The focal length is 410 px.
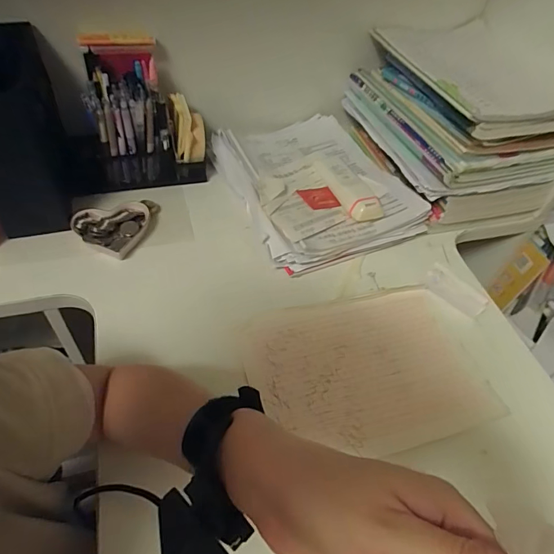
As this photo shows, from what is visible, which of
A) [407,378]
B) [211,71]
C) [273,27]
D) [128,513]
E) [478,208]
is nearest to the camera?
[128,513]

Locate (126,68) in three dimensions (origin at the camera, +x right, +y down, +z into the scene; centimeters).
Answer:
(-21.5, -29.9, 57.7)

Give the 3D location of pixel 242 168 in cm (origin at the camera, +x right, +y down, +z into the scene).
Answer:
(-5.3, -16.5, 62.0)

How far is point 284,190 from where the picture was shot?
0.594 metres

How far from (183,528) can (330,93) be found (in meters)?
0.862

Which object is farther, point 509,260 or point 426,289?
point 509,260

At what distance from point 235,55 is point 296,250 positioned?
484mm

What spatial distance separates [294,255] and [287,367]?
0.147m

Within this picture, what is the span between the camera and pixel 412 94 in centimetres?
63.4

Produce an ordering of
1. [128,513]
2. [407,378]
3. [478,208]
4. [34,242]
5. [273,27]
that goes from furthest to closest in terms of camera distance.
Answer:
[273,27]
[478,208]
[34,242]
[407,378]
[128,513]

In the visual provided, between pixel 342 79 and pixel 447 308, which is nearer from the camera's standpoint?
pixel 447 308

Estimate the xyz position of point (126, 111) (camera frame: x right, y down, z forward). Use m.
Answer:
(-0.200, -0.221, 0.538)

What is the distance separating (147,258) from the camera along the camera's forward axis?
1.795ft

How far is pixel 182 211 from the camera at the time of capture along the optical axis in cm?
62.5

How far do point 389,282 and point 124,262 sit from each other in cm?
35.6

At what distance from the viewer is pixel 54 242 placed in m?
0.543

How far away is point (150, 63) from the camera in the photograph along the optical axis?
56.4cm

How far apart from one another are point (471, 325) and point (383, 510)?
414mm

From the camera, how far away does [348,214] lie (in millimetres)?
589

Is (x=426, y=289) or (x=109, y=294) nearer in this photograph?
(x=109, y=294)

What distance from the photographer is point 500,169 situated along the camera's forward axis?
1.905 ft

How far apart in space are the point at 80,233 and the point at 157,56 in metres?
0.306

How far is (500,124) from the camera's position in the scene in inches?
20.81
